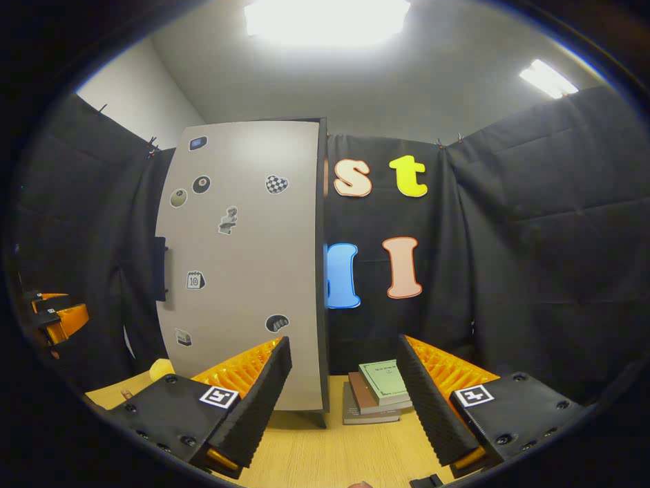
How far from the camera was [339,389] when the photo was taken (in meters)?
0.575

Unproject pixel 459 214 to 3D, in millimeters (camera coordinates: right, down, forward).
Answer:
(624, -160, 885)

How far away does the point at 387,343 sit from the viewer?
88.6 cm

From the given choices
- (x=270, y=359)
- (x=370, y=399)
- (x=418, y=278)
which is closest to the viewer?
(x=270, y=359)

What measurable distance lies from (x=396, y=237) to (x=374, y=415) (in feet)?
2.627

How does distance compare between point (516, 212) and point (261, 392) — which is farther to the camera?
point (516, 212)

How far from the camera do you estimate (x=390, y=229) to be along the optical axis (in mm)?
956

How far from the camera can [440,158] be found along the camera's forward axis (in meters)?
1.024

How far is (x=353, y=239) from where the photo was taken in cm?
93.6

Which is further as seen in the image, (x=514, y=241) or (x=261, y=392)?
(x=514, y=241)

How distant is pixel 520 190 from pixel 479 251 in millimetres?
342

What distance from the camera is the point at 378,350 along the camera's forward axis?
0.876 meters

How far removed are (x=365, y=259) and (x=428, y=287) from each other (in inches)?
13.42

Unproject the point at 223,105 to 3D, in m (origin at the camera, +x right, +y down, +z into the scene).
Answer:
(-1.075, -1.598, 1.662)

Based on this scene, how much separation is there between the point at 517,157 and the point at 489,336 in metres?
0.812

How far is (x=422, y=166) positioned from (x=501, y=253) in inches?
25.53

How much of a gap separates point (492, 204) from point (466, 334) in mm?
643

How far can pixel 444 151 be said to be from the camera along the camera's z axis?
101.4 cm

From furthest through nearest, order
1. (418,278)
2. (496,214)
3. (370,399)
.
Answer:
1. (418,278)
2. (496,214)
3. (370,399)

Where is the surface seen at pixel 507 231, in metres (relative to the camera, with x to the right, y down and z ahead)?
(0.682, -0.057, 0.623)

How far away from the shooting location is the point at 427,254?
0.950 meters

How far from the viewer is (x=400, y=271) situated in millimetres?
928

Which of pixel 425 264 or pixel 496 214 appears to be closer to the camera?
pixel 496 214
